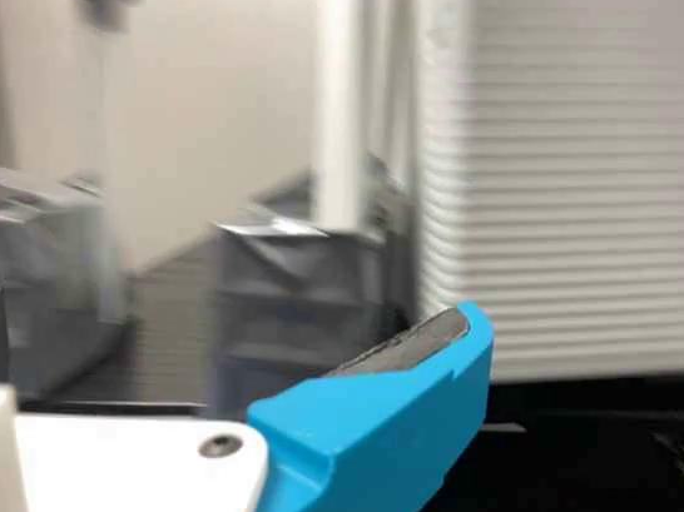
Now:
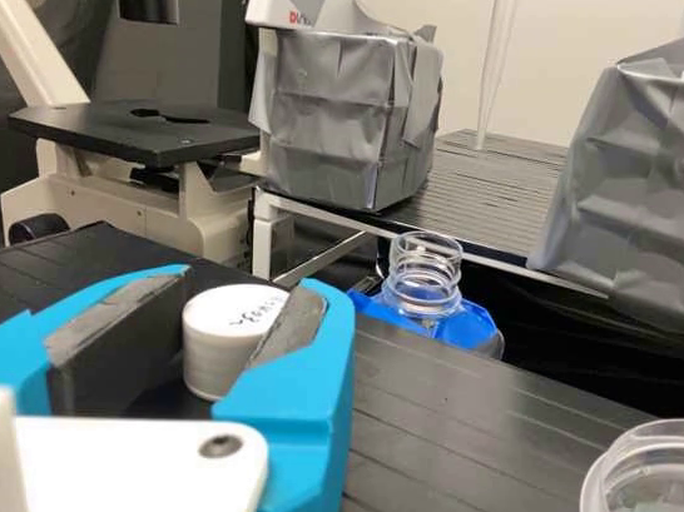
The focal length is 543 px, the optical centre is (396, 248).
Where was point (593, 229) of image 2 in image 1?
[251, 374]
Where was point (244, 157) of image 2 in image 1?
out of view
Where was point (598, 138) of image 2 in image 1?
[228, 291]
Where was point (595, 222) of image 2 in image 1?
[250, 366]
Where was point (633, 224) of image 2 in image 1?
[282, 361]
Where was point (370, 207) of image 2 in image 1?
[30, 394]
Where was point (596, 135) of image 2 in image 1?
[227, 289]
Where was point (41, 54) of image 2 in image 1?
out of view
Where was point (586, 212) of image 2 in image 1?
[240, 358]
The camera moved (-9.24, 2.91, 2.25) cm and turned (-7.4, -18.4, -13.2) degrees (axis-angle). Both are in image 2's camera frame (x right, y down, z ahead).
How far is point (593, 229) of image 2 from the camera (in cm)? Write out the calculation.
In image 1: (251, 374)
Lens distortion: small
Without the rotation = (251, 374) rotated by (7.4, 18.4, 13.2) degrees = (413, 284)
Shift in x = 413 - 593 = -180 px
Pixels from centre = 413 - 396 = 17 px
Depth = (focal length * move right - pixels from centre * move ahead) / shift = (543 * (-9.24) - 17 * 2.25) / (-180) = (-5017.32 - 38.25) / (-180) = -5055.57 / (-180) = 28.1 cm
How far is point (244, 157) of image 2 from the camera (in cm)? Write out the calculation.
In image 1: out of view, so can't triangulate
Estimated depth ~ 42.6 cm
